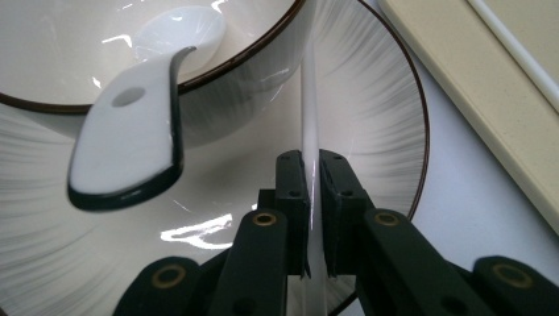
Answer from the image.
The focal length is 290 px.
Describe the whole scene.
A black gripper holds a thin white stick over a large white dish with a brown rim. A smaller bowl with a white, dark-edged spoon in it sits at the upper left. At the upper right is a flat beige object with another thin white stick on it, and part of a pale surface is visible below.
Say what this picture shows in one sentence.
A black gripper grasps a slender white stick above brown-rimmed white dishware, with a spoon in a bowl nearby.
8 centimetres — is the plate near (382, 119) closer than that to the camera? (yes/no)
no
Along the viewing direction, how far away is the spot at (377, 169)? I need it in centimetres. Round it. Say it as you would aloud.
twelve centimetres
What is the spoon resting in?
A white bowl with a brown rim
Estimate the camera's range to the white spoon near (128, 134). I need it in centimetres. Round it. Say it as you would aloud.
five centimetres
